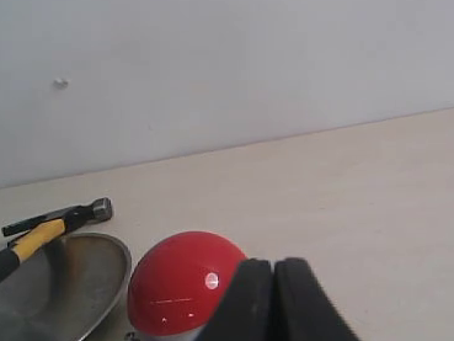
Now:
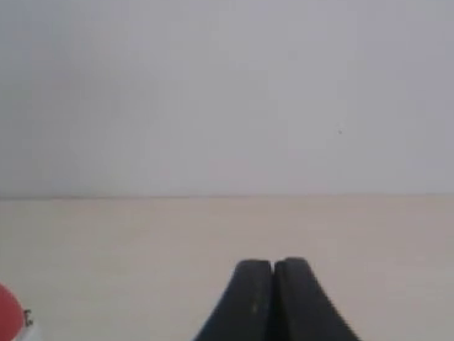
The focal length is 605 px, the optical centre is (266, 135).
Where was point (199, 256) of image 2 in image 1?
[413, 180]
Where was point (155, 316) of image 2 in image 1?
[378, 249]
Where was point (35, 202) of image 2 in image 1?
[241, 150]
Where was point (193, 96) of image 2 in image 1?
[374, 12]
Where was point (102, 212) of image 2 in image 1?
[305, 149]
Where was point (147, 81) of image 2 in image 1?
[322, 8]
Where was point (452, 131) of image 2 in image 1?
out of view
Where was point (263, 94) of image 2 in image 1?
out of view
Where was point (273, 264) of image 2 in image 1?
on the gripper
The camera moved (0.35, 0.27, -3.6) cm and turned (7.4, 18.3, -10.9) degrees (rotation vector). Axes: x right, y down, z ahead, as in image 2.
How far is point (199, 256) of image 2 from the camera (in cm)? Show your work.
In image 1: (413, 180)
Lens distortion: small
Corrected for the turn = (413, 180) rotated by (-7.4, -18.3, 10.9) degrees = (200, 267)
Parallax in y = 267 - 256 = 11 px
Pixels from centre = 267 - 135 = 132 px
Depth = (focal length * move down - pixels from centre * move ahead) / parallax = (605 * 0.27 - 132 * (-3.6)) / 11 = (163.35 - (-475.2)) / 11 = 638.55 / 11 = 58.0 cm
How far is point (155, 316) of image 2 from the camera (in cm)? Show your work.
In image 1: (378, 249)
Lens distortion: small
Corrected for the turn = (378, 249) rotated by (-7.4, -18.3, 10.9) degrees = (152, 334)
Parallax in y = 334 - 316 = 18 px
Pixels from centre = 334 - 135 = 199 px
Depth = (focal length * move down - pixels from centre * move ahead) / parallax = (605 * 0.27 - 199 * (-3.6)) / 18 = (163.35 - (-716.4)) / 18 = 879.75 / 18 = 48.9 cm
